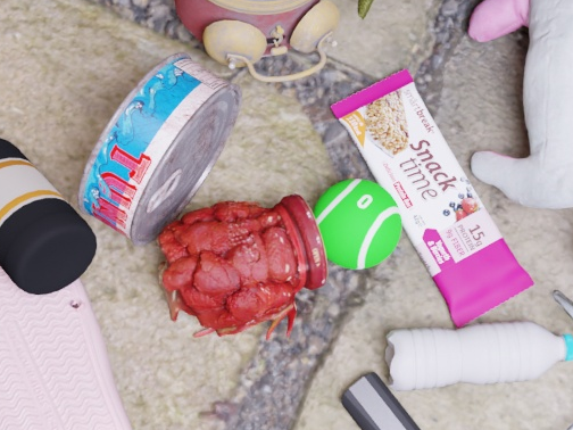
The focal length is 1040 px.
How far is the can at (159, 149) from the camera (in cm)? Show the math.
Edge pixels: (208, 70), (109, 227)
True size: about 12.7 cm
Size in pixels = sqrt((208 - 109)^2 + (227 - 70)^2) = 186 px
Depth = focal length * true size / size in pixels = 1040 * 12.7 / 186 = 71.0 cm
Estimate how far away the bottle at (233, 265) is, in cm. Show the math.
Edge pixels: (160, 270), (327, 270)
True size: about 11.6 cm
Size in pixels = 327 - 160 = 167 px
Depth = focal length * true size / size in pixels = 1040 * 11.6 / 167 = 72.2 cm
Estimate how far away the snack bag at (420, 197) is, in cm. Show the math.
Edge pixels: (368, 86), (496, 307)
True size: about 19.4 cm
Size in pixels = sqrt((496 - 368)^2 + (307 - 86)^2) = 255 px
Depth = focal length * true size / size in pixels = 1040 * 19.4 / 255 = 79.1 cm
